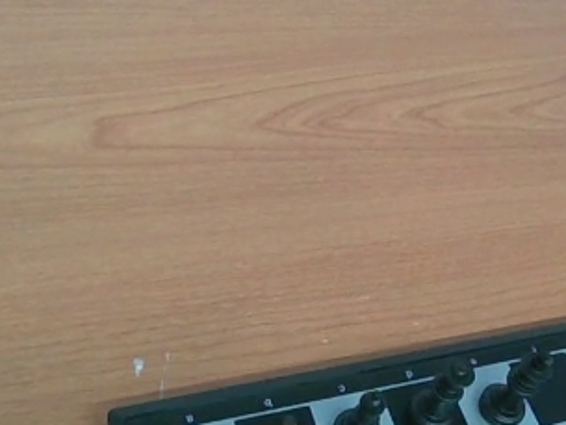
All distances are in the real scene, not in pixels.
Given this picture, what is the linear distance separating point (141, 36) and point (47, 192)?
138 millimetres

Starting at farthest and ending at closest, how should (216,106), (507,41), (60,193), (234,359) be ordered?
1. (507,41)
2. (216,106)
3. (60,193)
4. (234,359)

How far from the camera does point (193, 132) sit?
1.327 ft

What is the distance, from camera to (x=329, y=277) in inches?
13.95

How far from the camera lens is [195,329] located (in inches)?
12.70

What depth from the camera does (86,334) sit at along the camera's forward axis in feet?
1.02

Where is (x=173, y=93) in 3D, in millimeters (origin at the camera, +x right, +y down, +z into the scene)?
(-62, -67, 423)

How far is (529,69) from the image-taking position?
0.50m

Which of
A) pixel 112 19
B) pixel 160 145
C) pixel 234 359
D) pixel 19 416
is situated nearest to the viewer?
pixel 19 416

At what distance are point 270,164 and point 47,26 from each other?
16.3 cm

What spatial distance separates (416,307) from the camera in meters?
0.35

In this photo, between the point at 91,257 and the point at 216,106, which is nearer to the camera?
the point at 91,257

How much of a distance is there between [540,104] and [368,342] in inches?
9.26

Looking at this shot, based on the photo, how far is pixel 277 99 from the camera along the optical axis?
0.43 meters

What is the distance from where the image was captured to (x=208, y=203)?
37.2 centimetres

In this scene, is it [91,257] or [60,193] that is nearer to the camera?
[91,257]

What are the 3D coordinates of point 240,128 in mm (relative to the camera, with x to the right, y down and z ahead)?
(-24, -46, 412)

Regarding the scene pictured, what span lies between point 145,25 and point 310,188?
0.522 ft

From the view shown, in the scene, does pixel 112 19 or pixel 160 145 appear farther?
pixel 112 19

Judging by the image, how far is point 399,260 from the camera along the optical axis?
369mm

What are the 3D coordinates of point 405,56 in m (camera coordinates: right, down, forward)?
(0.082, -0.103, 0.486)

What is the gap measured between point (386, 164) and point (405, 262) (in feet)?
0.23

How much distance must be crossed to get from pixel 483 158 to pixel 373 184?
78 millimetres
